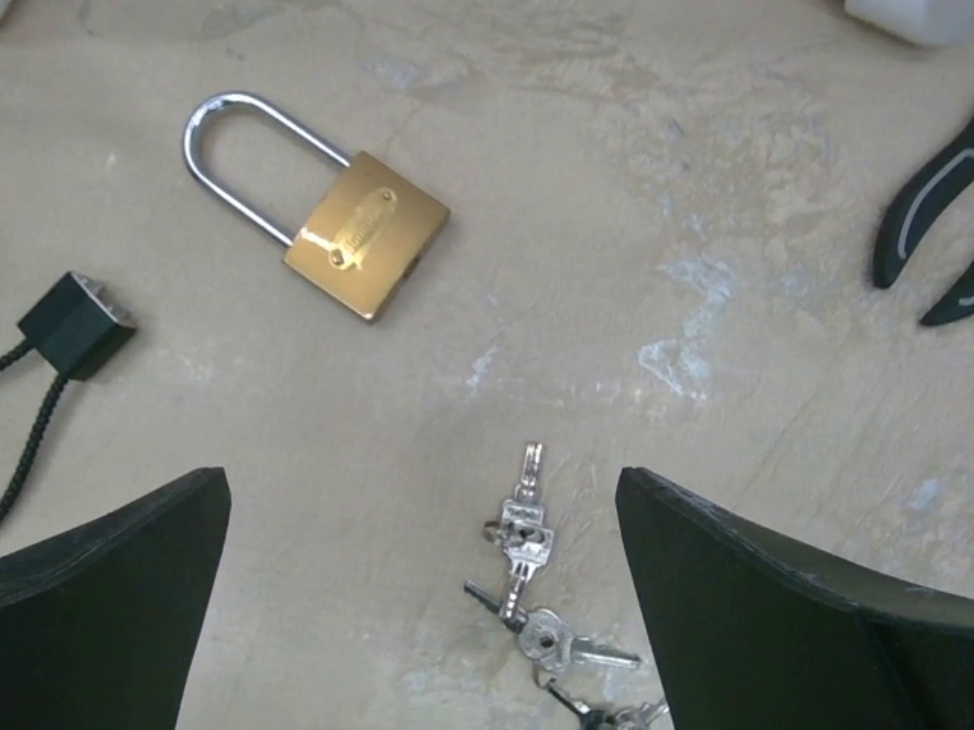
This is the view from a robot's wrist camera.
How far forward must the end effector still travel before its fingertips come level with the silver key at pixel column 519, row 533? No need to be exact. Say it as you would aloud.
five centimetres

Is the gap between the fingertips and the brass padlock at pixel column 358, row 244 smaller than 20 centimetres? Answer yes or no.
yes

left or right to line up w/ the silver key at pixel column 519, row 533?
right

